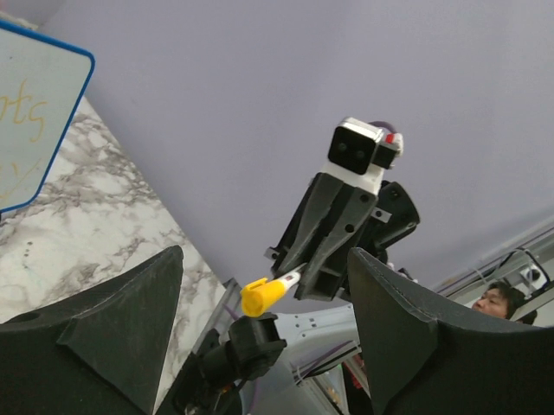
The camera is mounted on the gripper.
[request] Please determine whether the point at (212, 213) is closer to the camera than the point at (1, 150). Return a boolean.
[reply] False
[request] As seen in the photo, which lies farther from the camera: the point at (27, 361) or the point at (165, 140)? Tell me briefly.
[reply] The point at (165, 140) sits farther back.
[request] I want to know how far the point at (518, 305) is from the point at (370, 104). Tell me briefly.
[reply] My estimate is 0.499 m.
